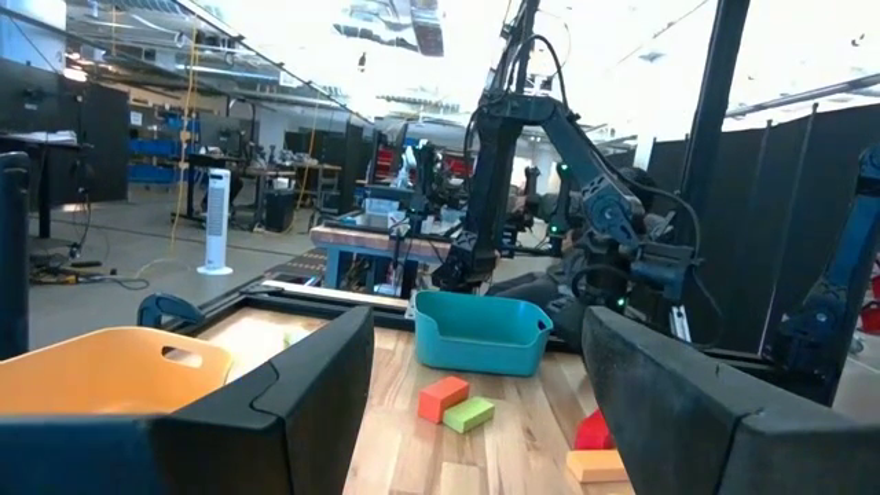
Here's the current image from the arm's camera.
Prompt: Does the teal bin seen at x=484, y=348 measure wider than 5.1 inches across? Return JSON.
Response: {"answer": true}

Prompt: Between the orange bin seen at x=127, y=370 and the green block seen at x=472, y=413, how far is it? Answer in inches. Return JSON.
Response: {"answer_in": 14.0}

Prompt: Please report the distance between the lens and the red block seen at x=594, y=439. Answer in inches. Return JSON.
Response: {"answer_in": 18.2}

